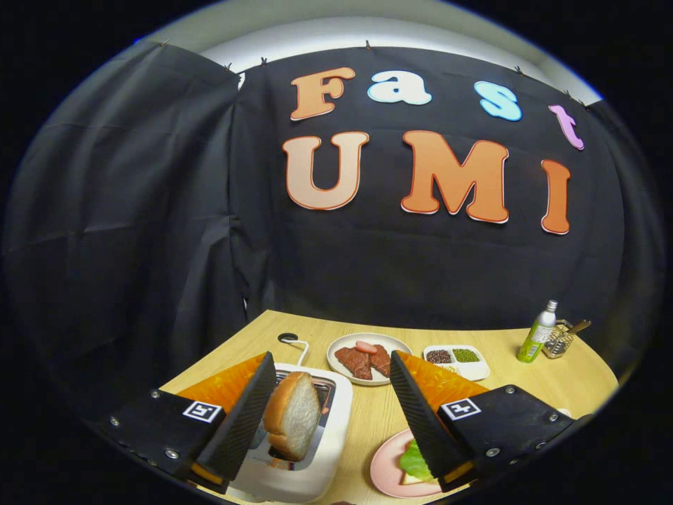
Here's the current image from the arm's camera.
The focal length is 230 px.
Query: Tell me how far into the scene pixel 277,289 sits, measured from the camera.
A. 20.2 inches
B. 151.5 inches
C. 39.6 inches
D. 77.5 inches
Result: C.
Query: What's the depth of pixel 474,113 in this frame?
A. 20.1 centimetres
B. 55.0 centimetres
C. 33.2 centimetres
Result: B.
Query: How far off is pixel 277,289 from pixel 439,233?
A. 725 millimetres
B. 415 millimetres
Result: A.
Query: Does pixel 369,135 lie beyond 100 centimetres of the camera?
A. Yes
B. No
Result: B.
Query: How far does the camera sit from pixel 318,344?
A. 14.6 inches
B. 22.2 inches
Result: B.
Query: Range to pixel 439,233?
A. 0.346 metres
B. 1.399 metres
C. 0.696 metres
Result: C.
